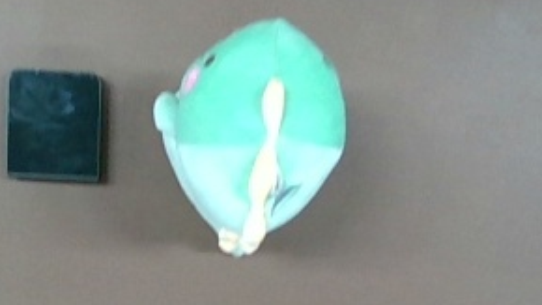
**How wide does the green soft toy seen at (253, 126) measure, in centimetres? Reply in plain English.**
The green soft toy seen at (253, 126) is approximately 11.7 centimetres in width.

